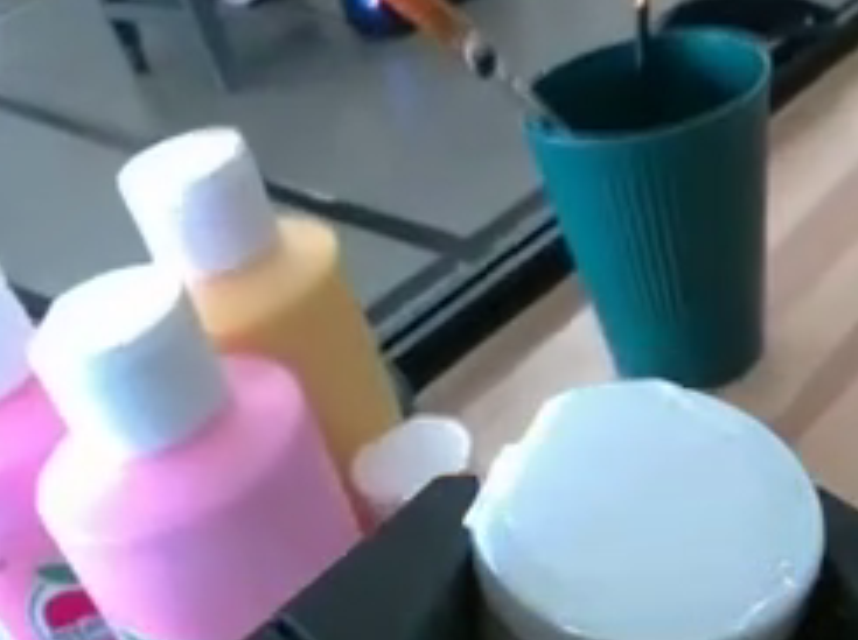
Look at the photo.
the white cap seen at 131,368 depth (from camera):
18 cm
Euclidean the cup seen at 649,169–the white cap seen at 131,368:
19 cm
